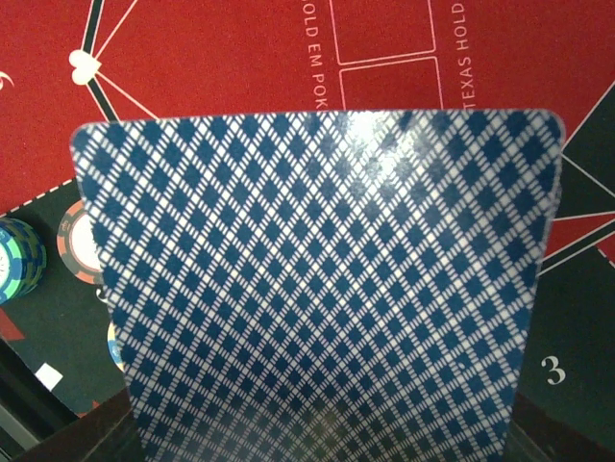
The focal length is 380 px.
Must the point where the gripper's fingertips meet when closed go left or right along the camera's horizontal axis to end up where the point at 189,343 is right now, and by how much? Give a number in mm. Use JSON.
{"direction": "left", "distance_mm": 21}

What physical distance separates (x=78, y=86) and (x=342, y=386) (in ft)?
0.630

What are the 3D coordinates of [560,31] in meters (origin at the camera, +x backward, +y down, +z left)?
(-0.170, -0.092, -0.118)

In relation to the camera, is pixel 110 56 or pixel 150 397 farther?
pixel 110 56

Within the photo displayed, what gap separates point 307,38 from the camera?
175 millimetres

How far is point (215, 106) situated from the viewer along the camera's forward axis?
0.586 ft

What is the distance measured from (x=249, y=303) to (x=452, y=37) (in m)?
0.171

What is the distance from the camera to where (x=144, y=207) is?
53mm

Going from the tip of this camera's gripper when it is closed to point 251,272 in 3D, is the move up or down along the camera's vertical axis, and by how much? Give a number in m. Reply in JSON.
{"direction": "up", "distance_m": 0.027}

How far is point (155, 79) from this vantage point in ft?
0.588

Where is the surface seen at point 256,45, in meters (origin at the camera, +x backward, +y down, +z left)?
(-0.177, -0.088, 0.022)

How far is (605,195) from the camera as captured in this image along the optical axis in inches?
6.81

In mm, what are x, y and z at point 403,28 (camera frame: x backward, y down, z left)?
(-173, -95, -46)

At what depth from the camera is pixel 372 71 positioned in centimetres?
17.5

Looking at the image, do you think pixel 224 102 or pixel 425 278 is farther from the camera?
pixel 224 102

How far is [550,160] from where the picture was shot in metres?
0.048

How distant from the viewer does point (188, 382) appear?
61 mm

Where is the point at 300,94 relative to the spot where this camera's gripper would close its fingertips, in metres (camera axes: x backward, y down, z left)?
(-0.081, -0.098, 0.004)

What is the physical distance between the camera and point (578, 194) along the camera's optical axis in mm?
173

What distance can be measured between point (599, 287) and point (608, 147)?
0.065m

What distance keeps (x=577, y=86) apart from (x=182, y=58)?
0.185 m

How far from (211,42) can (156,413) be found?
167mm

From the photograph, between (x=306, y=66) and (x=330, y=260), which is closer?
(x=330, y=260)

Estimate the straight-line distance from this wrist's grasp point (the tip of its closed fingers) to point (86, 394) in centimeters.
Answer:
15.3

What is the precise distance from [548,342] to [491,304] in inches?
6.13
